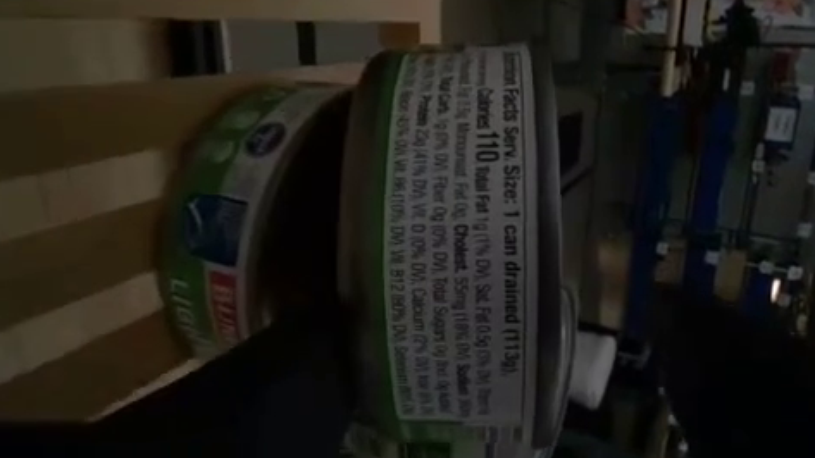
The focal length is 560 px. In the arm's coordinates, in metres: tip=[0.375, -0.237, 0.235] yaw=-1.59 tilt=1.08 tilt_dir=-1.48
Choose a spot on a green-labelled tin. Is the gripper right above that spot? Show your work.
Green-labelled tin: at (252, 210)
Going straight down, the gripper lands at: (337, 263)
Error right in the picture: about -0.014 m
Error up in the picture: about 0.015 m
Picture right, in the arm's axes = (cos(yaw), sin(yaw)) = (cos(-1.59), sin(-1.59)) = (-0.019, -1.000)
Picture up, in the arm's axes = (-sin(yaw), cos(yaw)) = (1.000, -0.019)
Move = error right * picture right + error up * picture up = -0.014 * (-0.019, -1.000) + 0.015 * (1.000, -0.019) = (0.015, 0.014) m
Target = tip + move = (0.375, -0.237) + (0.015, 0.014) = (0.390, -0.223) m
Length of the move = sqrt(0.015^2 + 0.014^2) = 0.021 m
Lined up (within 0.02 m)? 0.021 >= 0.02, so no
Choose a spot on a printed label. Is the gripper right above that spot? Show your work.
Printed label: at (459, 235)
Going straight down, the gripper lands at: (337, 263)
Error right in the picture: about -0.016 m, ignoring height (the point only appears right of the landing spot because of the viewpoint)
Error up in the picture: about 0.018 m
Picture right, in the arm's axes = (cos(yaw), sin(yaw)) = (cos(-1.59), sin(-1.59)) = (-0.019, -1.000)
Picture up, in the arm's axes = (-sin(yaw), cos(yaw)) = (1.000, -0.019)
Move = error right * picture right + error up * picture up = -0.016 * (-0.019, -1.000) + 0.018 * (1.000, -0.019) = (0.018, 0.016) m
Target = tip + move = (0.375, -0.237) + (0.018, 0.016) = (0.393, -0.221) m
Length of the move = sqrt(0.018^2 + 0.016^2) = 0.024 m
Lined up (within 0.02 m)? 0.024 >= 0.02, so no
